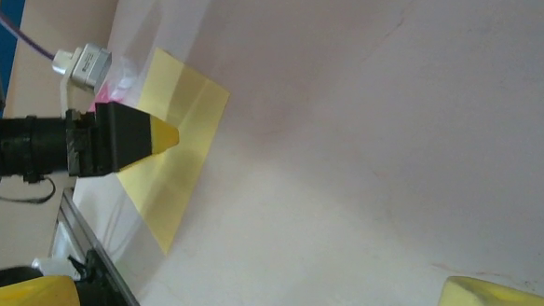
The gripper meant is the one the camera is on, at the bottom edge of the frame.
Distance between end-effector fingertips and the yellow paper seen at (179,96) (centimetres)? No need to be exact. Number only.
Answer: 37
